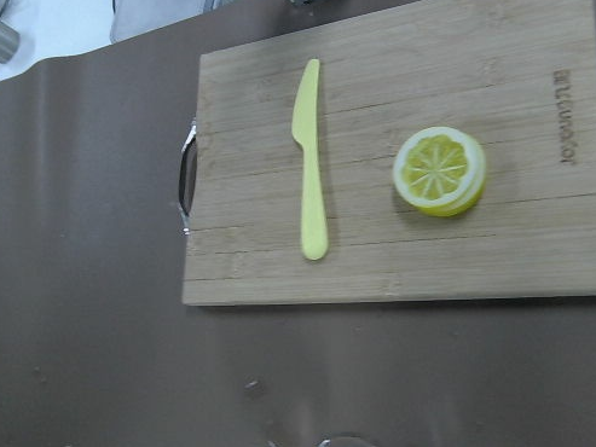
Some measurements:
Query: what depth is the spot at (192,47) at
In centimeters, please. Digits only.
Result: 56
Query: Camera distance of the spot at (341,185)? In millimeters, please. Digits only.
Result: 442
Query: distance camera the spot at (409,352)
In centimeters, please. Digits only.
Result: 41
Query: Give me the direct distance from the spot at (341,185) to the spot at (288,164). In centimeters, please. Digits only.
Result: 5
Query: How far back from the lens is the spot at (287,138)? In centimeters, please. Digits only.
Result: 47
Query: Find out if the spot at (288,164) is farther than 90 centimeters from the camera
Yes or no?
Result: No.
